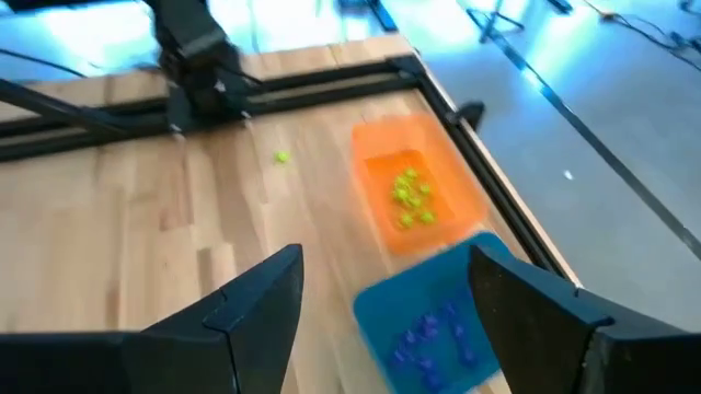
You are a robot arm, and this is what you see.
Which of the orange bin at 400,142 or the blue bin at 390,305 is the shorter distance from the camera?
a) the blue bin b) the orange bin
a
